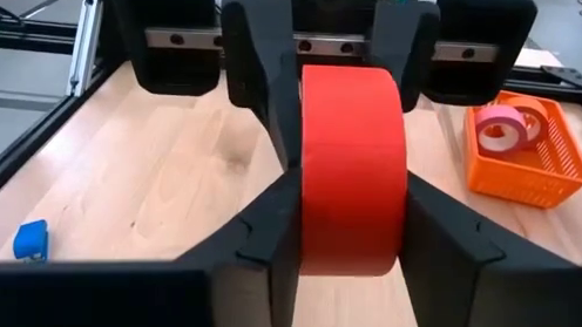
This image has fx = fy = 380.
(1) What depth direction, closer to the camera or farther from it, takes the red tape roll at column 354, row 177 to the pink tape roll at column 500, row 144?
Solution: Farther.
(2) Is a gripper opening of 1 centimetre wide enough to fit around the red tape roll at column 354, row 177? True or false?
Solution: False.
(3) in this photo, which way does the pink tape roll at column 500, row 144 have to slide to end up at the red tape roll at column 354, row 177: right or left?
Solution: Left.
